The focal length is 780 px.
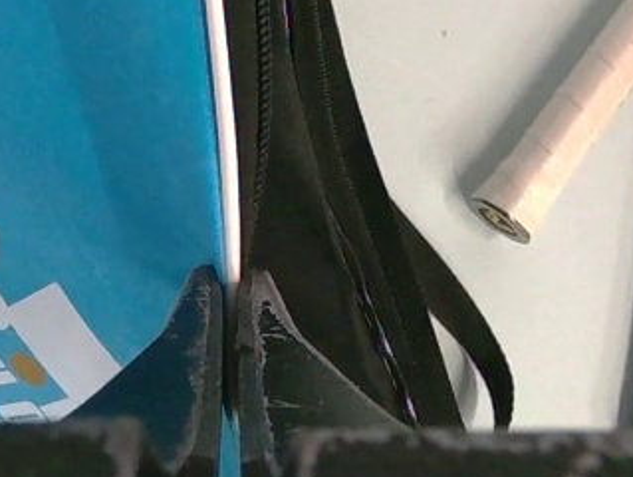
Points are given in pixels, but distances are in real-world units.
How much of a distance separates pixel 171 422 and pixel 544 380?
1.066 ft

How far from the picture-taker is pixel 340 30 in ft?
1.051

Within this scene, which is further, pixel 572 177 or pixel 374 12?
pixel 572 177

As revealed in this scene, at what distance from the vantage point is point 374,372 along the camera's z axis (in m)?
0.315

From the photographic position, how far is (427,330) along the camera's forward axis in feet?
1.080

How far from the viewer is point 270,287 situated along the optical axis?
133 millimetres

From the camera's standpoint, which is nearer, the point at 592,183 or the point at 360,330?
the point at 360,330

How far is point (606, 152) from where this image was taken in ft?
1.239

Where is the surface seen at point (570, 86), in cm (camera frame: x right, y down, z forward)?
(11.3, -6.8, 35.5)

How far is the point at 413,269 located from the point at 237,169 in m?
0.204

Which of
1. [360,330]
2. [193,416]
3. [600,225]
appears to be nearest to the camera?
[193,416]

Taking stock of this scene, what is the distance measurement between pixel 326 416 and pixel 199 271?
6.3 centimetres

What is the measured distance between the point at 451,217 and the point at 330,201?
71 mm

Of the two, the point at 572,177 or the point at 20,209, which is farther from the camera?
the point at 572,177

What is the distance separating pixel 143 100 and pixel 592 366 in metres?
0.301

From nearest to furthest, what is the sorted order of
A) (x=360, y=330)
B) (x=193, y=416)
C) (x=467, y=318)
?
(x=193, y=416) → (x=360, y=330) → (x=467, y=318)

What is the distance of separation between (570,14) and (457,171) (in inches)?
3.71

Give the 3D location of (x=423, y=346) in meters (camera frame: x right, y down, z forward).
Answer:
(0.043, 0.044, 0.328)

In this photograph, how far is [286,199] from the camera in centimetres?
29.1

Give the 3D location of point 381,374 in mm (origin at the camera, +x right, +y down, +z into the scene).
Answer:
(26, 54, 318)

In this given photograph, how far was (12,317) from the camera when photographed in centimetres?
20.4

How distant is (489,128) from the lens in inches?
13.92

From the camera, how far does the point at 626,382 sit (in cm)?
39.5
